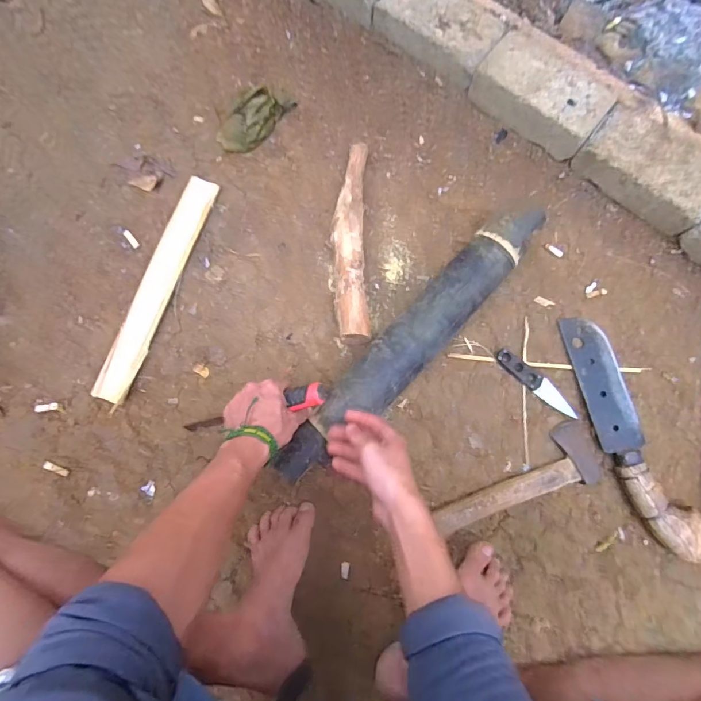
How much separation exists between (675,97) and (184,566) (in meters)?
0.959

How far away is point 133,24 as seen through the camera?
2.705 ft

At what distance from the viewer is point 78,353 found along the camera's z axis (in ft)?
2.327

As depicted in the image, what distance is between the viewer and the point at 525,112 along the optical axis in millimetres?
721

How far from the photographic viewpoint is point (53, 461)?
680 mm

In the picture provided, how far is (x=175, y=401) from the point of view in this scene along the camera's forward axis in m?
0.696

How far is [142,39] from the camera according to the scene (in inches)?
32.23

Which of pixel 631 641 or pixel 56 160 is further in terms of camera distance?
pixel 56 160

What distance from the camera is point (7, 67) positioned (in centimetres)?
81.2

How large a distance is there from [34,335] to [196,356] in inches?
10.45

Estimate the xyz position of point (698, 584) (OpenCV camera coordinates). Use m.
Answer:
(0.498, 0.335, 0.631)

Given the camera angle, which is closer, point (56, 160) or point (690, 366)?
point (690, 366)

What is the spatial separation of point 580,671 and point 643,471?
0.345 meters

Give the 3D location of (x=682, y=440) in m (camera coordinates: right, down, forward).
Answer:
(0.506, 0.137, 0.672)

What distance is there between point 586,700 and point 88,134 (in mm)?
1030

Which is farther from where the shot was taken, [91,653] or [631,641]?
[631,641]

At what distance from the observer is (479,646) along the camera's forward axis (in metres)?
0.358

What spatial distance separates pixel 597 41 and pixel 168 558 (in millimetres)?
970

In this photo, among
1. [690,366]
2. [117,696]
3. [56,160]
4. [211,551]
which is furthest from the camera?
[56,160]

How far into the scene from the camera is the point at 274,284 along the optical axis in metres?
0.734

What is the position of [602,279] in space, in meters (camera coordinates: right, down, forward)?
(0.413, -0.116, 0.722)

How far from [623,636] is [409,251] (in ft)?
2.117

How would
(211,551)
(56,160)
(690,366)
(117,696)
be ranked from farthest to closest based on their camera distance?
(56,160) → (690,366) → (211,551) → (117,696)
